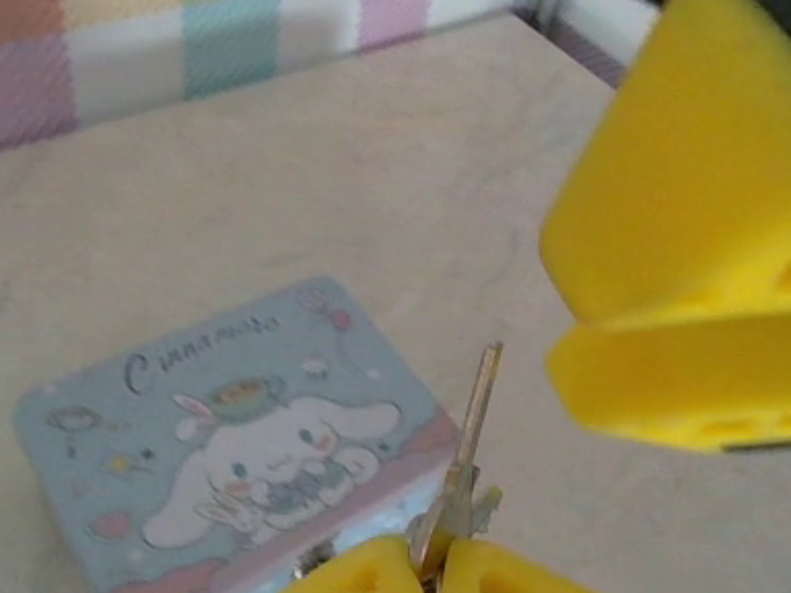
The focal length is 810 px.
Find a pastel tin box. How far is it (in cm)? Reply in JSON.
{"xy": [264, 435], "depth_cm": 37.2}
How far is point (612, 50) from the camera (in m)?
0.866
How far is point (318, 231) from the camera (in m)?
0.576
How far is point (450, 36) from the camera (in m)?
0.800
